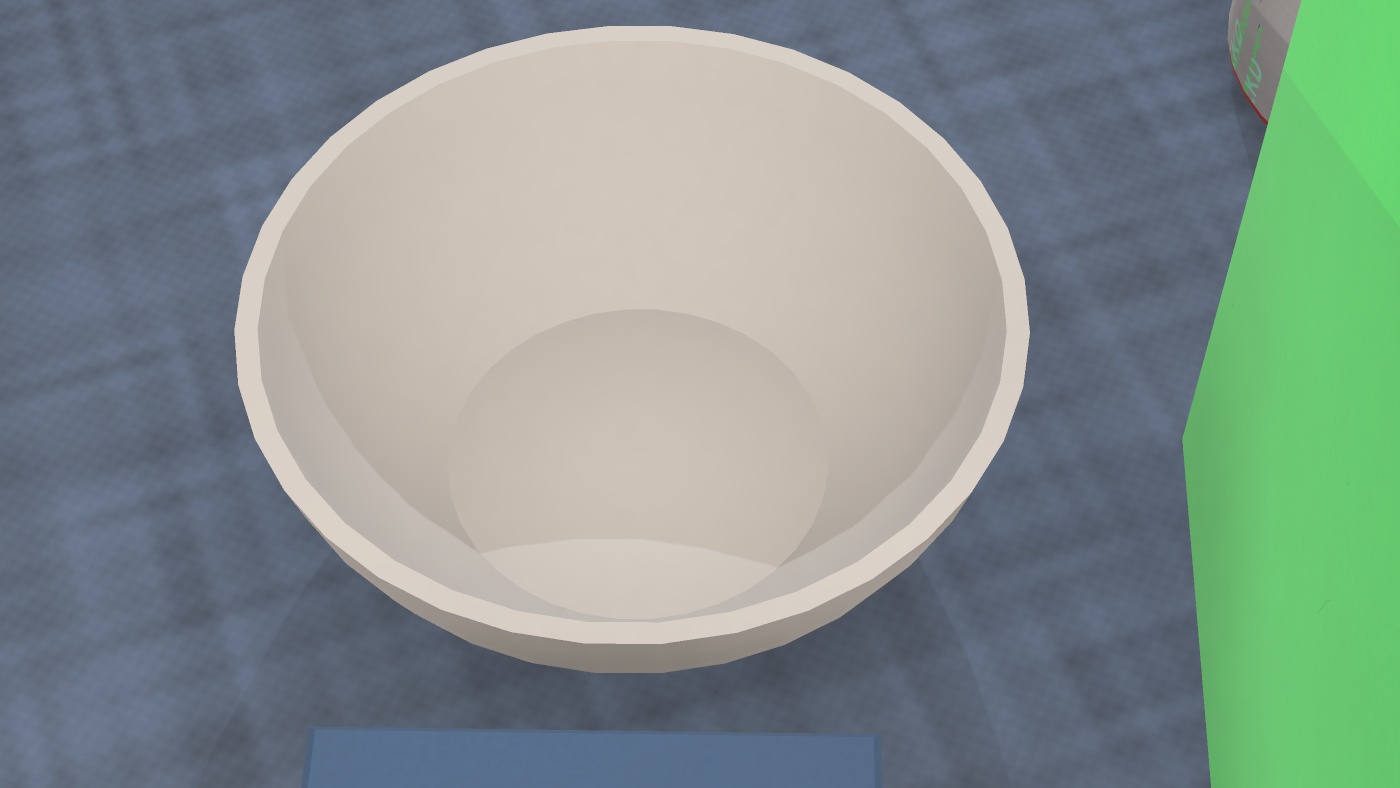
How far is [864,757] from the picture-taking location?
25.1 centimetres

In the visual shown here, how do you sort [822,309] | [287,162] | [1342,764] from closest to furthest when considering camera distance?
[1342,764]
[822,309]
[287,162]

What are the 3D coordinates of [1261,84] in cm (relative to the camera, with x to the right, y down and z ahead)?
(8.9, -4.9, 38.0)

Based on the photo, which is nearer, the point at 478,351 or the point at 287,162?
the point at 478,351

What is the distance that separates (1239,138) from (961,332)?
0.08m

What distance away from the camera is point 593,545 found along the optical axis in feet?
1.10

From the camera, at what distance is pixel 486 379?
0.35m

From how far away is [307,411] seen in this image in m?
0.32

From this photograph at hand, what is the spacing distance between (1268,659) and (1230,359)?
0.05m

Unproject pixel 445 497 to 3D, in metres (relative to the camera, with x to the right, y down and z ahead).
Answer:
(-0.036, 0.015, 0.338)

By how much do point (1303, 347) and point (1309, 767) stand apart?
0.05 meters

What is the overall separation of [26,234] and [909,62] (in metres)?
0.14

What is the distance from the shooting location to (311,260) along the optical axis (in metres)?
0.33

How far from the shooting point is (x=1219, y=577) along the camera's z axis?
317 mm

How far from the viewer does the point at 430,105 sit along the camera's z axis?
1.118 ft

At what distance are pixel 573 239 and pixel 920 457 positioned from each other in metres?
0.07

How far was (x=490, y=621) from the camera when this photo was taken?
28.7cm

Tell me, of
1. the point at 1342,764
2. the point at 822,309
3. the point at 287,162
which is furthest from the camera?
the point at 287,162

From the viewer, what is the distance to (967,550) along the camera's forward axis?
33.9 cm

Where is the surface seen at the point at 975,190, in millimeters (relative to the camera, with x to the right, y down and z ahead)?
(38, -28, 328)

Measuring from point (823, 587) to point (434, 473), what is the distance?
0.07 meters

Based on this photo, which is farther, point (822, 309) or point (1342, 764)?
point (822, 309)
